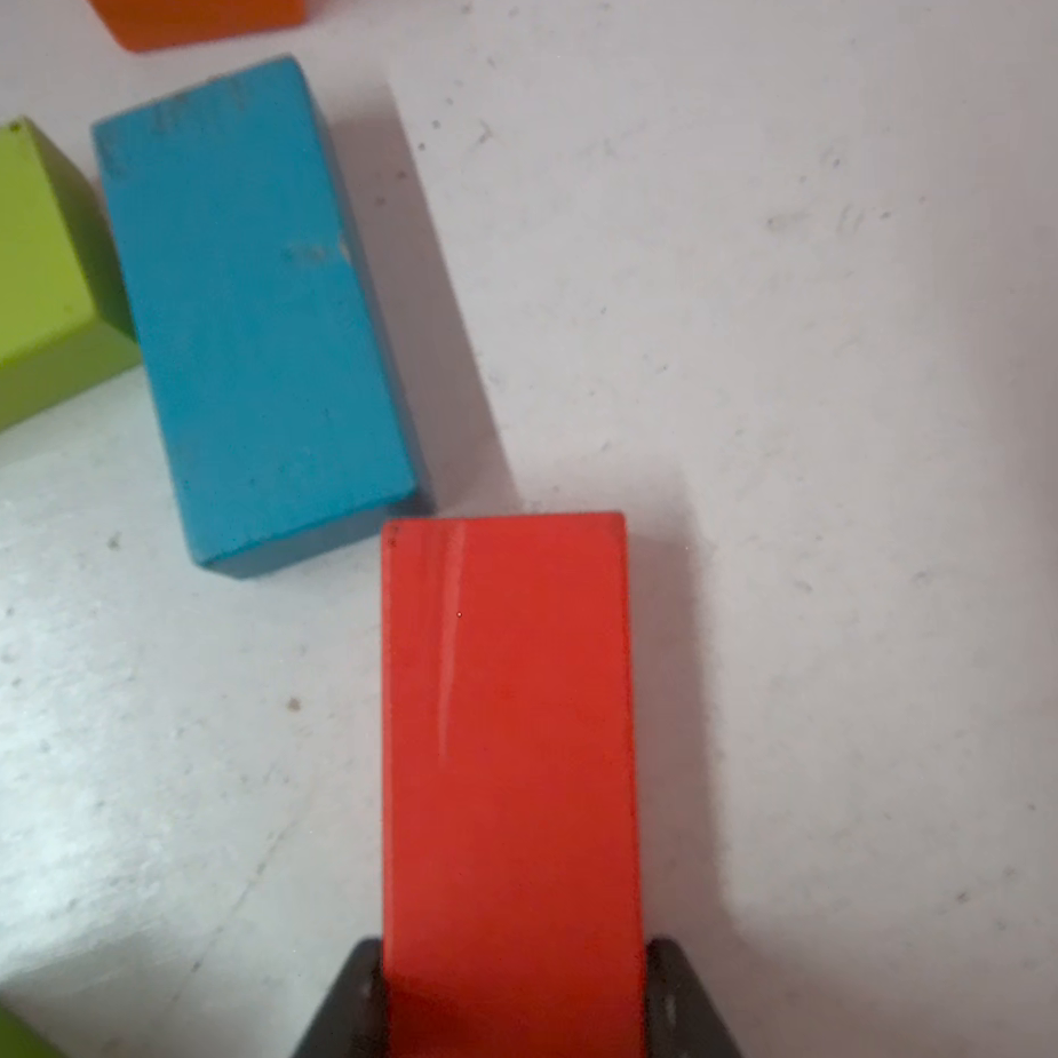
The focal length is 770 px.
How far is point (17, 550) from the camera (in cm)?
11.0
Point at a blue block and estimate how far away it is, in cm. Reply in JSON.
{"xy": [254, 313], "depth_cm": 9.7}
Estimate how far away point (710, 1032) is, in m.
0.075
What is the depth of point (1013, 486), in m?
0.105
